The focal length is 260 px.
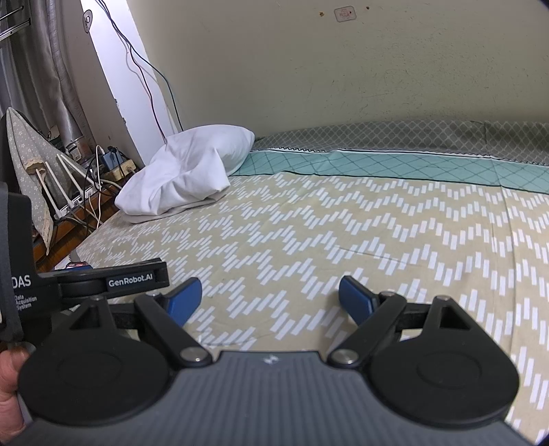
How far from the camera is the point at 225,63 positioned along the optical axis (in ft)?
1.511

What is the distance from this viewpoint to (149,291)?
161 mm

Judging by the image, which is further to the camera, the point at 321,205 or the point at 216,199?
the point at 216,199

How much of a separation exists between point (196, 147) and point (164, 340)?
1.213 feet

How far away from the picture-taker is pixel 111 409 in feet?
0.112

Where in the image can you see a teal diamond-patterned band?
(395,165)

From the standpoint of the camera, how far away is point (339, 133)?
0.380 m

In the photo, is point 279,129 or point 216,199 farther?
point 279,129

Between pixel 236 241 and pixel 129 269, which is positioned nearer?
pixel 129 269

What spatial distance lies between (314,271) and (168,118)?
2.304 ft

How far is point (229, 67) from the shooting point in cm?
46.0

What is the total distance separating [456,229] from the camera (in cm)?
15.9

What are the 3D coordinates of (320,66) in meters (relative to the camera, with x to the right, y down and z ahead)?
(0.076, -0.261, 0.352)

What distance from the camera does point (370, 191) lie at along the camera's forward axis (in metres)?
0.238

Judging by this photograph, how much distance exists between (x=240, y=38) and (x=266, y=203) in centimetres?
36.3

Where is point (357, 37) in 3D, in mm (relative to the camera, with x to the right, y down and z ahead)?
(122, -274, 283)

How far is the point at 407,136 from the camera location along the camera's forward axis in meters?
0.289

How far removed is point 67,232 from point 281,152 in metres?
0.618

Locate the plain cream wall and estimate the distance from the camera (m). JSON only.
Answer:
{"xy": [343, 69], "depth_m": 0.332}
